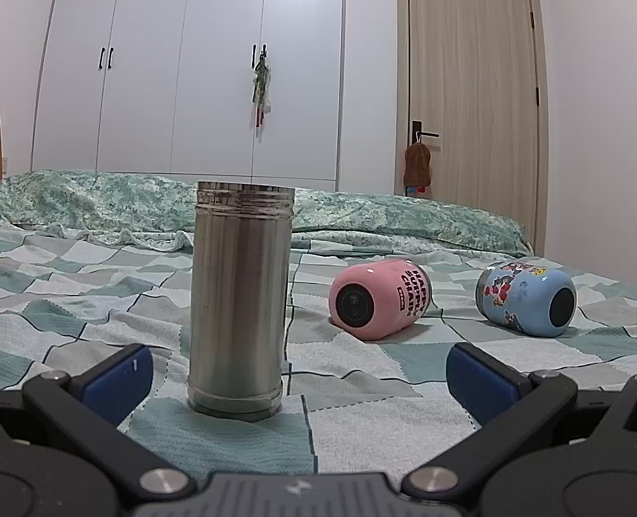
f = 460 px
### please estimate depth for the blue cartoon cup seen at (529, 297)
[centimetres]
Approximately 47.8 cm.

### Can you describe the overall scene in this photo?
This is a bedroom seen from low over a bed with patchwork-patterned bedding, with a gripper's two blue-padded fingers in the foreground. A few rounded and cylindrical containers rest on the bed. Tall white cabinets and a wooden door stand behind it.

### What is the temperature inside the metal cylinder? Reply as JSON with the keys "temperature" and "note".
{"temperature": null, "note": "A photo can't show the temperature inside the metal cylinder."}

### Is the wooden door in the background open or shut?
The wooden door is shut.

